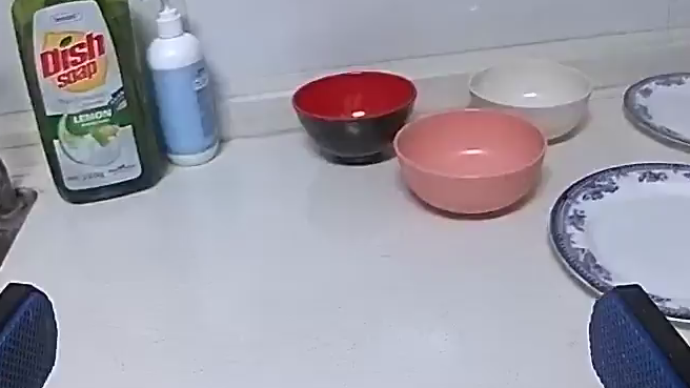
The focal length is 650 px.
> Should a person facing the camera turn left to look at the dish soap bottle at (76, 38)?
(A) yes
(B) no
B
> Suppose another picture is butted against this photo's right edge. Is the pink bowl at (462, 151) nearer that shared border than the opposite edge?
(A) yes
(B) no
A
